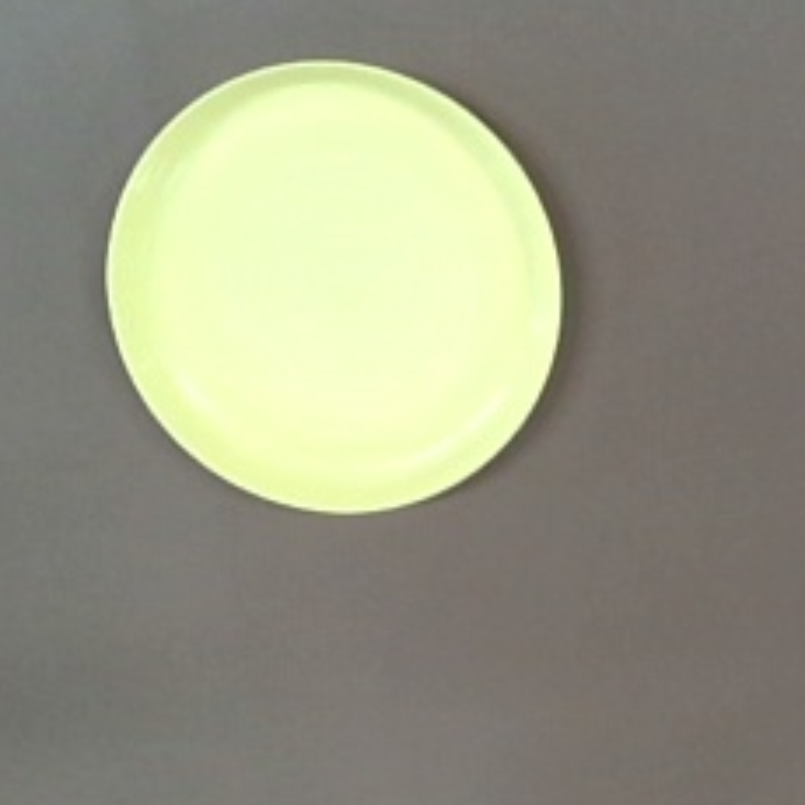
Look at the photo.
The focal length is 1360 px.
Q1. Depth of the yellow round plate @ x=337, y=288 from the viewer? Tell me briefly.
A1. About 56.6 centimeters.

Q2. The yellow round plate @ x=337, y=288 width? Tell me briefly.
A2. Probably around 18.4 centimeters.

